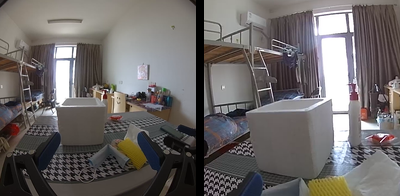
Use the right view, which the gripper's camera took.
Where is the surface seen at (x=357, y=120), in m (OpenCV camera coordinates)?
(0.167, 0.067, 0.484)

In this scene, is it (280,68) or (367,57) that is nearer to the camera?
(367,57)

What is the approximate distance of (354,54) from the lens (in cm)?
384.5

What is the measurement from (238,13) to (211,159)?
119.43 inches

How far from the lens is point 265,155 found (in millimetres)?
389

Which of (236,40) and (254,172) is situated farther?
(236,40)

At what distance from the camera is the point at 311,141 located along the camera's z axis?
332mm

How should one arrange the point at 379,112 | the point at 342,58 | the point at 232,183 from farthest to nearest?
the point at 342,58
the point at 379,112
the point at 232,183

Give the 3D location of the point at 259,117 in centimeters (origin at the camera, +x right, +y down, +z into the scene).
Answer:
(-9.9, 4.3, 37.6)

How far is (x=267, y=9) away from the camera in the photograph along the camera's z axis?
13.955 feet

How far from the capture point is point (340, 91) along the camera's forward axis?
4088 millimetres

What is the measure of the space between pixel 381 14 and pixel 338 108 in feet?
8.703

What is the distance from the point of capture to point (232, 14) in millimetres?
3073

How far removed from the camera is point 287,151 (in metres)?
0.357

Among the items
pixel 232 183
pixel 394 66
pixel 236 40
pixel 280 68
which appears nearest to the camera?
pixel 232 183

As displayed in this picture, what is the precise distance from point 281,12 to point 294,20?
523mm

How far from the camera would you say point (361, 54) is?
143.86 inches

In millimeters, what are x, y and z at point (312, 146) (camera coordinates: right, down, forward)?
(20, 100, 334)

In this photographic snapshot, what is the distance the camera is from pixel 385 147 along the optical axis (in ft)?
1.487

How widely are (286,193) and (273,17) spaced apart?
479.5 centimetres

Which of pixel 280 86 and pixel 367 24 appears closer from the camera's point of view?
pixel 367 24

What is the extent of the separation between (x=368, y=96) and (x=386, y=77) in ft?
2.094

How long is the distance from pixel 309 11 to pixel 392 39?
2163 millimetres
